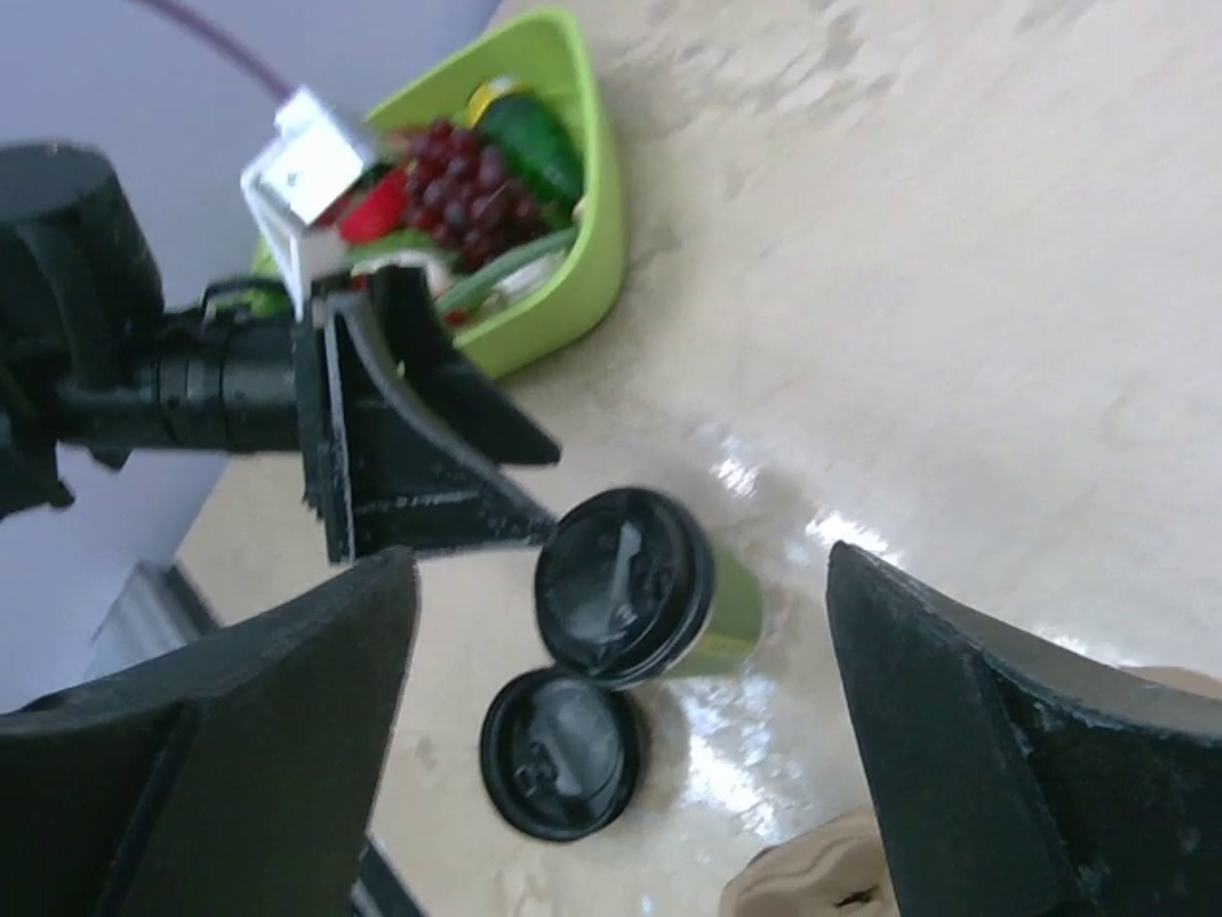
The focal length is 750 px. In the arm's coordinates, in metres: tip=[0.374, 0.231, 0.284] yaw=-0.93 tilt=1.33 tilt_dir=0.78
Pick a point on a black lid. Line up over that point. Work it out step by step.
Black lid: pixel (625, 568)
Spot straight below the gripper: (905, 702)
Offset right in the image: about -0.087 m
Offset up in the image: about 0.050 m
Image right, in the arm's axes = (cos(yaw), sin(yaw)) = (cos(-0.93), sin(-0.93)) = (0.598, -0.802)
Image up, in the arm's axes = (-sin(yaw), cos(yaw)) = (0.802, 0.598)
Move = offset right * image right + offset up * image up = -0.087 * (0.598, -0.802) + 0.050 * (0.802, 0.598) = (-0.012, 0.100) m
New position = tip + move = (0.374, 0.231) + (-0.012, 0.100) = (0.362, 0.331) m
Length of the move = sqrt((-0.012)^2 + 0.100^2) = 0.101 m
Lined up before the move (within 0.02 m)? 0.101 >= 0.02, so no
